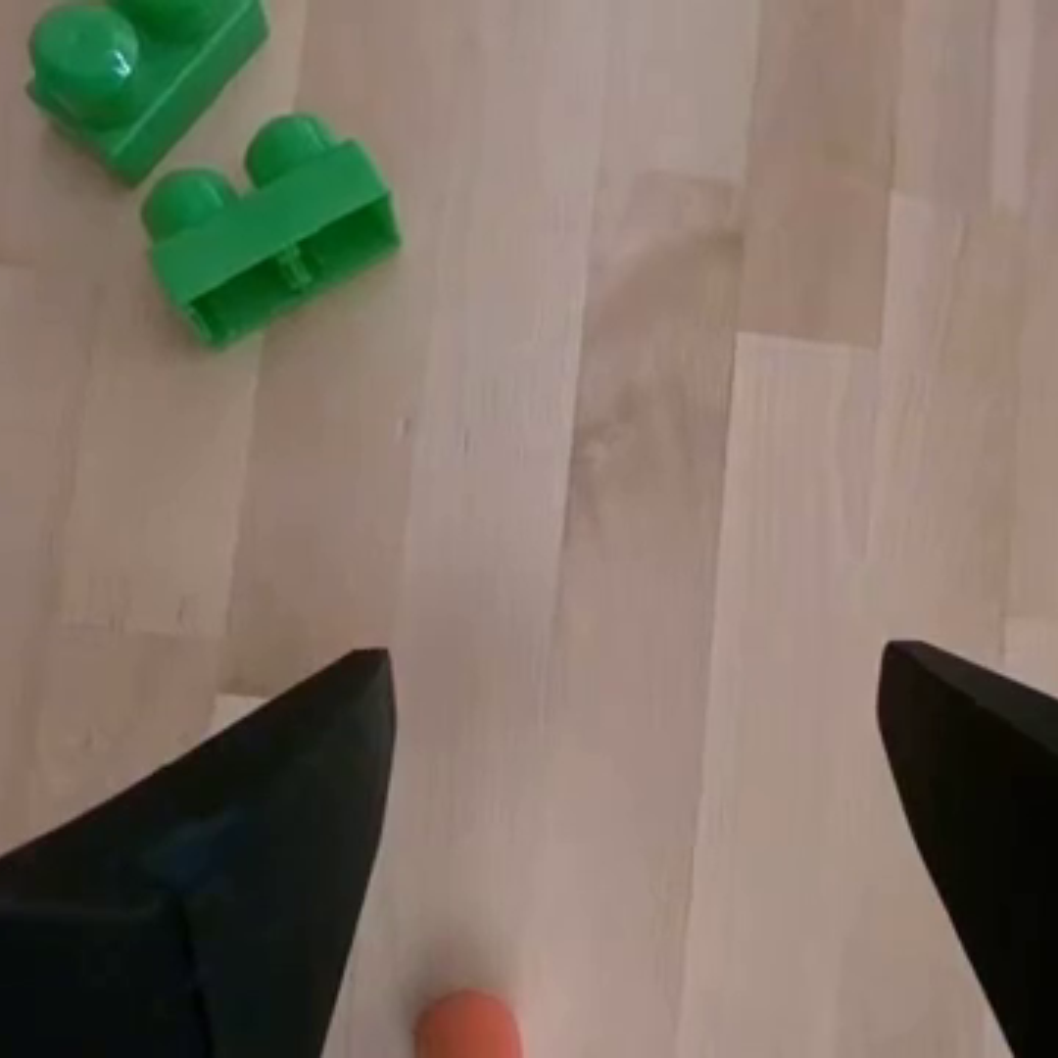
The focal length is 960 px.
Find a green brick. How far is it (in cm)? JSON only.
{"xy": [263, 248], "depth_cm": 24.4}
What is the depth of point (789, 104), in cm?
30.3
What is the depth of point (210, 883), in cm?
6.1
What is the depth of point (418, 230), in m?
0.28
